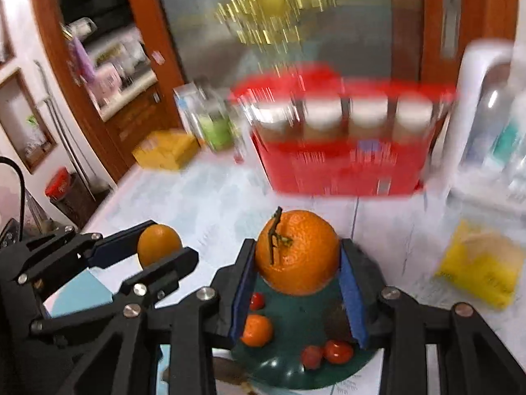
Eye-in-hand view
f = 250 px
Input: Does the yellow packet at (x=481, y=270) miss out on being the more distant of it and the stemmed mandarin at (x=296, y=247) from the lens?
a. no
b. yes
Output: a
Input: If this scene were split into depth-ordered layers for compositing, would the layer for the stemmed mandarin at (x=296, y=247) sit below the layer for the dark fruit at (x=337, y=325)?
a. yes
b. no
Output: b
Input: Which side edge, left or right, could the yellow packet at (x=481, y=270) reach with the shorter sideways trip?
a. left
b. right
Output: b
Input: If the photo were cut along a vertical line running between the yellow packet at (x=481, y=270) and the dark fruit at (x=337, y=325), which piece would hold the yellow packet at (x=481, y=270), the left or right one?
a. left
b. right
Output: b
